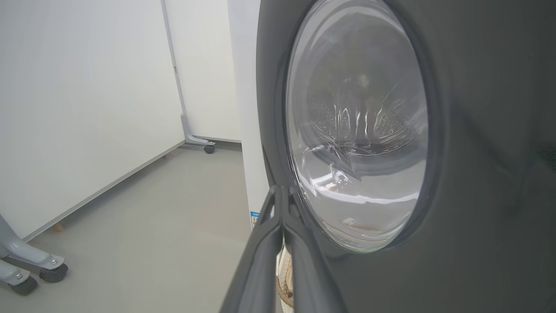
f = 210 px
[request] What distance separates the spot at pixel (104, 74) from the camera?
[reply] 0.747 m
[request] Depth estimate for the spot at pixel (201, 19), please.
[reply] 0.936 m
[request] Measure how much further back the spot at pixel (185, 100) is relative to the spot at pixel (48, 273).
[reply] 0.635 m
[request] In this picture, how far from the camera is the spot at pixel (219, 147)?
[reply] 1.315 m
[request] If I drew a straight line from the spot at pixel (219, 147) to the spot at pixel (185, 100), how long would it be?
[reply] 0.324 m
[request] Which is closest to the camera between the spot at pixel (202, 281) and the spot at pixel (214, 72)?
[reply] the spot at pixel (202, 281)
